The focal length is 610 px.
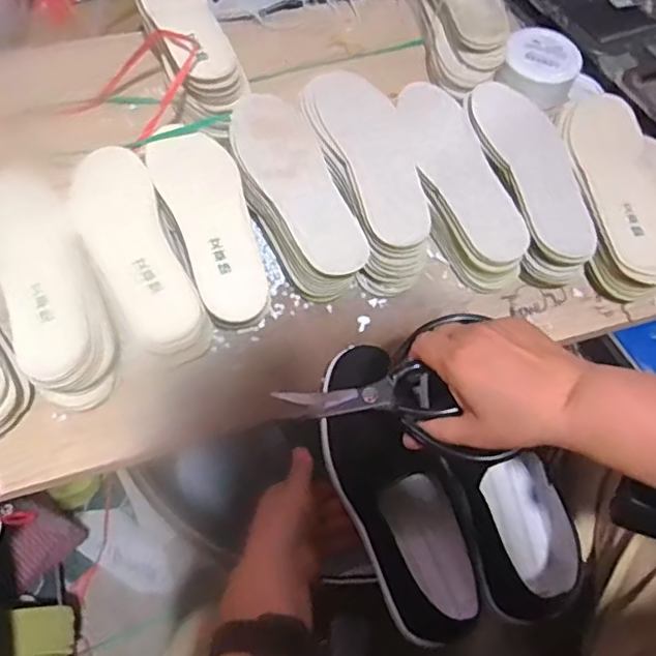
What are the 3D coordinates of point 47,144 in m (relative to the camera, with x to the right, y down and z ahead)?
(-0.350, -0.229, 0.762)

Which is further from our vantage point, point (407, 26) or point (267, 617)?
point (407, 26)

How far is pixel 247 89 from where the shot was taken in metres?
0.73

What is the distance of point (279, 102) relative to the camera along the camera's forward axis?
2.250 feet

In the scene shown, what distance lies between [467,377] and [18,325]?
15.15 inches

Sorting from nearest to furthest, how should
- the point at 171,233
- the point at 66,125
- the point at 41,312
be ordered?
the point at 41,312 → the point at 171,233 → the point at 66,125

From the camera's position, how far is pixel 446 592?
1.703 feet

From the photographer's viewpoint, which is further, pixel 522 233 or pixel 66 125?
pixel 66 125

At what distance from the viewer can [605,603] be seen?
59.2cm

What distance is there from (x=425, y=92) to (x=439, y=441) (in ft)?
1.56

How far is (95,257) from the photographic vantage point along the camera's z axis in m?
0.59

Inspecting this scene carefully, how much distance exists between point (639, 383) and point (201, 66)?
1.844 feet

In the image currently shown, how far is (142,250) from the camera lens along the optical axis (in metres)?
0.59

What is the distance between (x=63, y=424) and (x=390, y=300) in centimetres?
35.1

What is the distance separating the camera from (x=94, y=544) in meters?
1.09

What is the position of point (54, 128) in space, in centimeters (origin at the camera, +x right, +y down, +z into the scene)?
(-34.6, -25.2, 77.4)

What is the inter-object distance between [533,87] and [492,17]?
103 mm

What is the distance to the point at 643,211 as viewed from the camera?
0.68m

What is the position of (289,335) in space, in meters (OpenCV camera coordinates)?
(-0.041, 0.008, 0.642)

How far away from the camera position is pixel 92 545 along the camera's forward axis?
1.09 metres

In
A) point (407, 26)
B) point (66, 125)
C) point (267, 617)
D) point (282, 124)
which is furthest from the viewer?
point (407, 26)

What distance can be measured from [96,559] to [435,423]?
0.89 meters

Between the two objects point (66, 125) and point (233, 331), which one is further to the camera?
point (66, 125)
